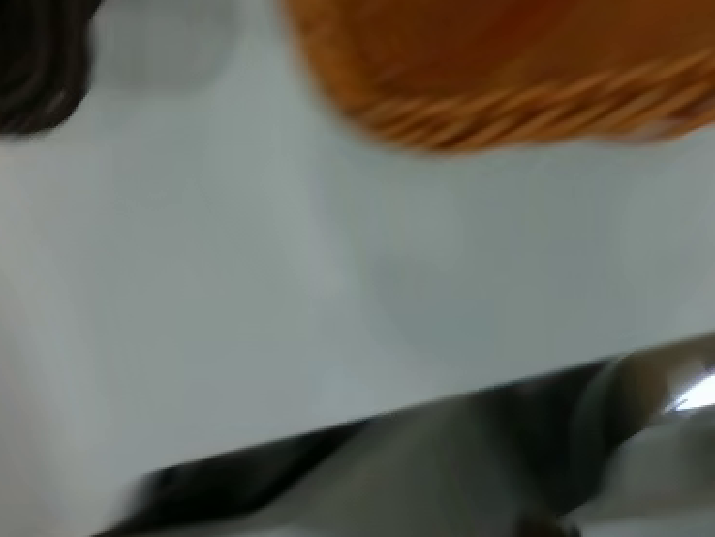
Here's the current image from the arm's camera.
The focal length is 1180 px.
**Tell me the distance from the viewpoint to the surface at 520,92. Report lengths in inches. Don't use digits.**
eleven inches

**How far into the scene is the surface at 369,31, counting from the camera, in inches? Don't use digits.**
thirteen inches

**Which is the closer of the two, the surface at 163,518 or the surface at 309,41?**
the surface at 309,41

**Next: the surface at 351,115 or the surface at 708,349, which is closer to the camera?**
the surface at 351,115

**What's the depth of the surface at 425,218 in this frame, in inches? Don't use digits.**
seventeen inches

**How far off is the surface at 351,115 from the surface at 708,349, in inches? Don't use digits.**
six inches

